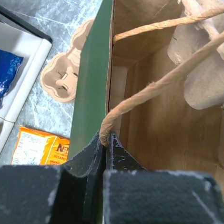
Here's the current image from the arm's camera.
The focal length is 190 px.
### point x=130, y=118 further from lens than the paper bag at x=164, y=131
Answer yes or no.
Yes

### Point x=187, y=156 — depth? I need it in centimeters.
Approximately 20.6 cm.

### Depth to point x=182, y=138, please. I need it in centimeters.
Point x=182, y=138 sits about 21.3 cm away.

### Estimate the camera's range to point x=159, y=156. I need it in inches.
Approximately 9.4 in.

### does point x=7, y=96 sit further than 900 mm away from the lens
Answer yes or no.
No

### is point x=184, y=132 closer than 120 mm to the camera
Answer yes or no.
No

